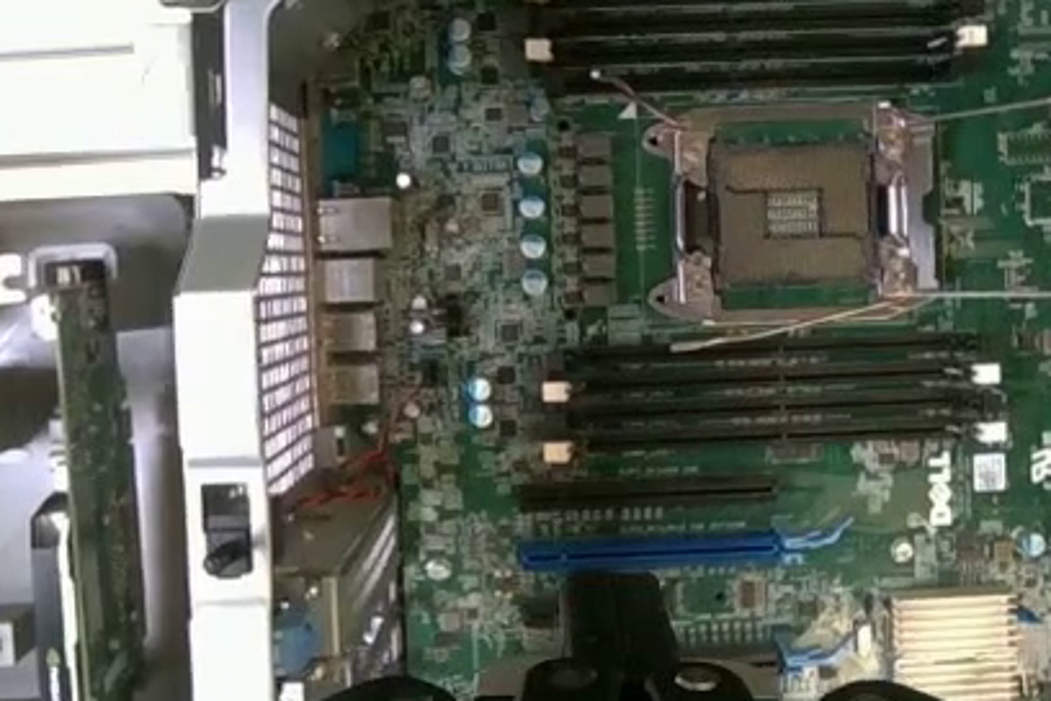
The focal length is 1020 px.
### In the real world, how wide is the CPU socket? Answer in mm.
Best guess: 86 mm.

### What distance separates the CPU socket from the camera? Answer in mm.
Close to 355 mm.

